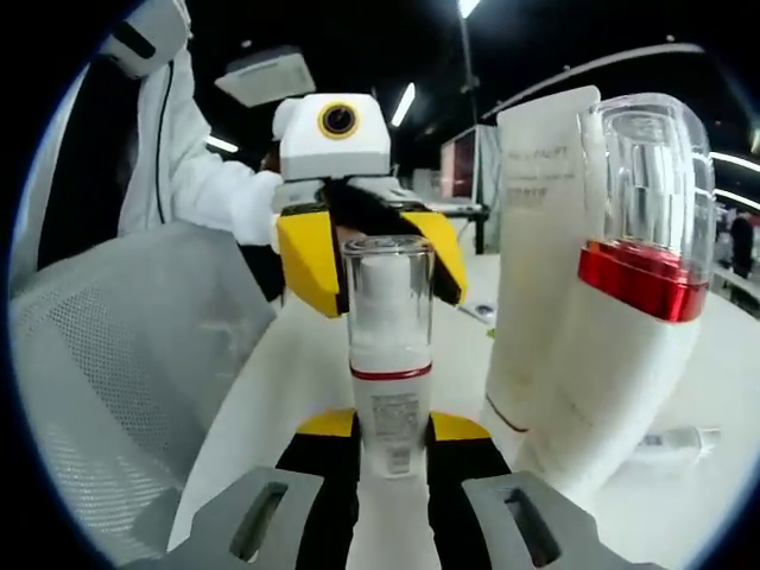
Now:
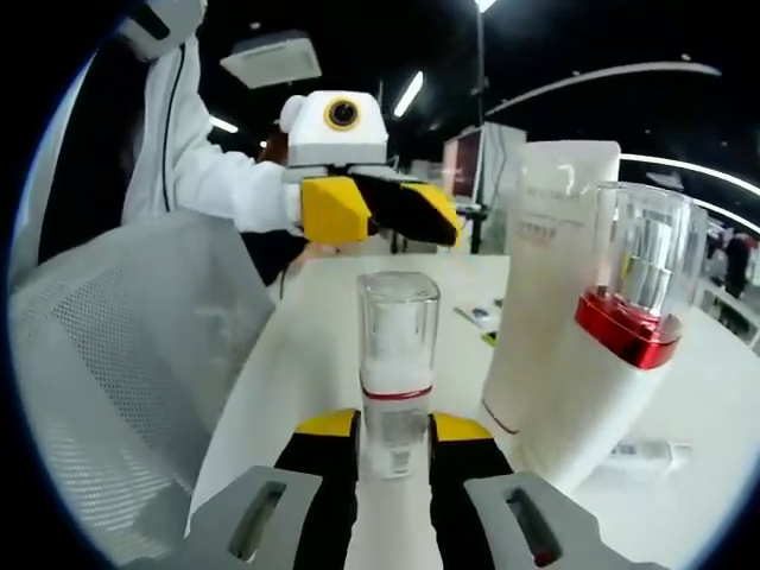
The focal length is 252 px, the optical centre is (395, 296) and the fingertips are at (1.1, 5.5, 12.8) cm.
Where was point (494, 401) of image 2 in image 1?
[500, 397]
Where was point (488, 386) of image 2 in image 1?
[491, 381]
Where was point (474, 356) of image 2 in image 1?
[478, 353]
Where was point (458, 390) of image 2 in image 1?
[461, 389]
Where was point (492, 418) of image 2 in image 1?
[498, 417]
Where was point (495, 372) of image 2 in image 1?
[497, 363]
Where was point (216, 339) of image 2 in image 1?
[222, 352]
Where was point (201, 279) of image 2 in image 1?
[199, 290]
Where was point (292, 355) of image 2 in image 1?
[291, 360]
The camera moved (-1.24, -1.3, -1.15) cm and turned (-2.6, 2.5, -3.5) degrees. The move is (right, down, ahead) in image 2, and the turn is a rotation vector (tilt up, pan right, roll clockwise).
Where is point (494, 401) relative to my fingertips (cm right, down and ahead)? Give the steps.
In image 1: (500, 397)
Lens distortion: too large to triangulate
Depth ≈ 13.3 cm
Right of the camera ≈ 5.9 cm
Down from the camera ≈ 6.3 cm
From the fingertips = (right, down, depth) − fingertips = (5.9, 6.3, 13.3) − (1.1, 5.5, 12.8) = (4.8, 0.8, 0.5) cm
Would the fingertips close on that exact spot? maybe
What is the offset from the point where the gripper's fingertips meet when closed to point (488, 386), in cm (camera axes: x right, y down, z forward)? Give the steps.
In image 1: (491, 381)
Lens distortion: too large to triangulate
Depth ≈ 14.2 cm
Right of the camera ≈ 5.8 cm
Down from the camera ≈ 5.6 cm
From the fingertips = (right, down, depth) − fingertips = (5.8, 5.6, 14.2) − (1.1, 5.5, 12.8) = (4.7, 0.1, 1.4) cm
Would the fingertips close on that exact spot? maybe
